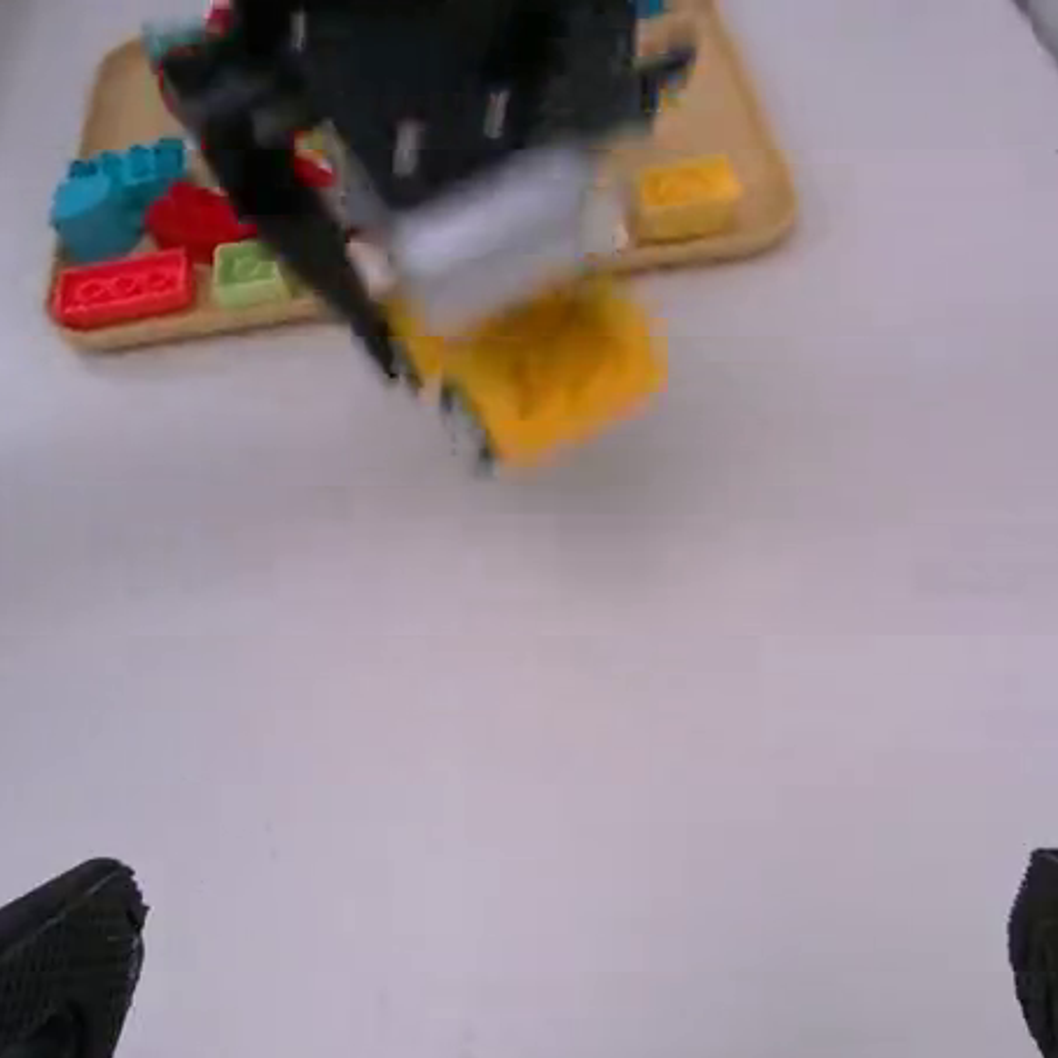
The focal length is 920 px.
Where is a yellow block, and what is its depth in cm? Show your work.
Position in the image: (687, 202)
Edges: (631, 207), (744, 193)
Span in pixels = sqrt((744 - 631)^2 + (207 - 193)^2) = 114 px
Real span ≈ 5.5 cm
Depth = focal length * real span / span in pixels = 920 * 5.5 / 114 = 44.4 cm
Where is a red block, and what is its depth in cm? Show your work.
Position in the image: (122, 290)
Edges: (50, 304), (195, 276)
Span in pixels = sqrt((195 - 50)^2 + (304 - 276)^2) = 148 px
Real span ≈ 7.0 cm
Depth = focal length * real span / span in pixels = 920 * 7.0 / 148 = 43.5 cm
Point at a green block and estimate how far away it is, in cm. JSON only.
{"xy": [251, 272], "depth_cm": 43.7}
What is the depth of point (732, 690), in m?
0.34
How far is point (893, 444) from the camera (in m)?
0.39
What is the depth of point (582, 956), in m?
0.29
